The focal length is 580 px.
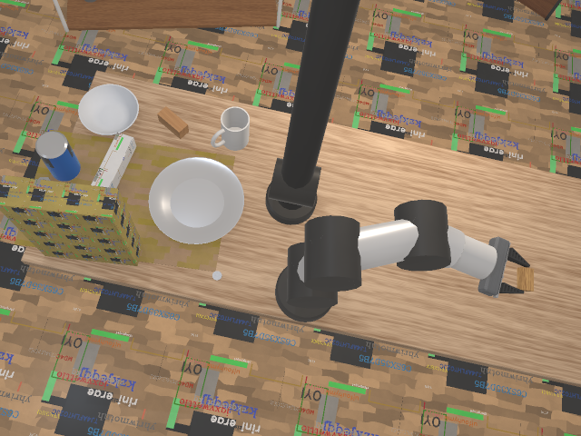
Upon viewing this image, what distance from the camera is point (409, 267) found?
1117mm

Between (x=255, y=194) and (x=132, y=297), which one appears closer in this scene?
(x=255, y=194)

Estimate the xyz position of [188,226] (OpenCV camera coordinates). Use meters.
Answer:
(-0.231, 0.020, 1.320)

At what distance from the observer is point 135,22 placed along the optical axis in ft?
7.505

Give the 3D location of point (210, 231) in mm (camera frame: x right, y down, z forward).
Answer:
(-181, 30, 1314)

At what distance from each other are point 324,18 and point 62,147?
673mm

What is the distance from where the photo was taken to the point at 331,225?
3.286ft

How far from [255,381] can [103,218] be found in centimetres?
99.9

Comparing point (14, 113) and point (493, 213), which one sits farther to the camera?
point (14, 113)

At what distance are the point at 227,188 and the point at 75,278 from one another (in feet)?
2.726

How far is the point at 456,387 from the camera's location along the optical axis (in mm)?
1894

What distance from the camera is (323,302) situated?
3.754 feet

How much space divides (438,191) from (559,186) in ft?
1.020

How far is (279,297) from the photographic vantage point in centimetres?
124.8

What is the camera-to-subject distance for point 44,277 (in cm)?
190.5

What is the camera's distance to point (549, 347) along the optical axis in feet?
4.256

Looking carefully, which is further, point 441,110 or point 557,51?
point 557,51

